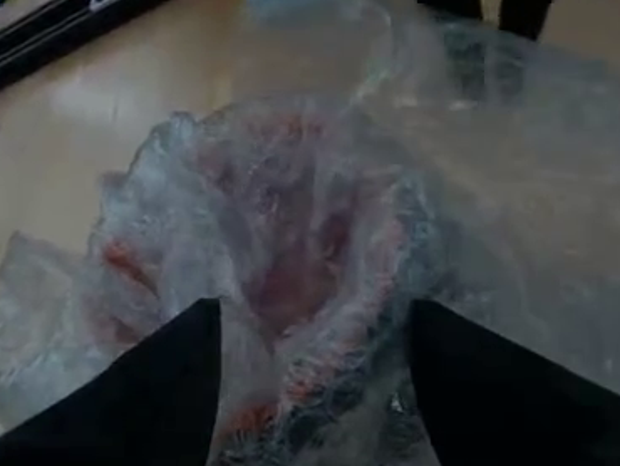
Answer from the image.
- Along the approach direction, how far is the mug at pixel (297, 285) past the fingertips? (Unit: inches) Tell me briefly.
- Approximately 0.6 inches.
